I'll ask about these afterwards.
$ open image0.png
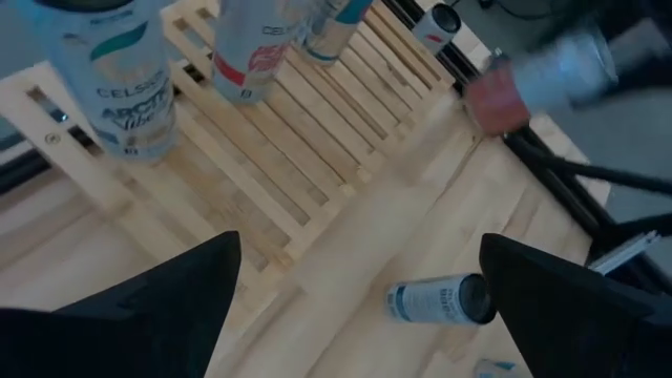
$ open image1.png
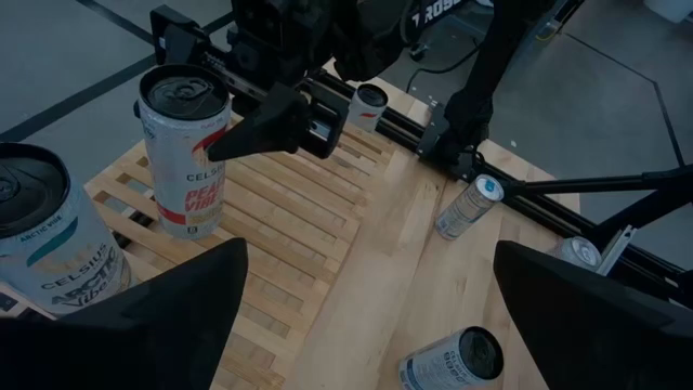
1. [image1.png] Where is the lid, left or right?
left
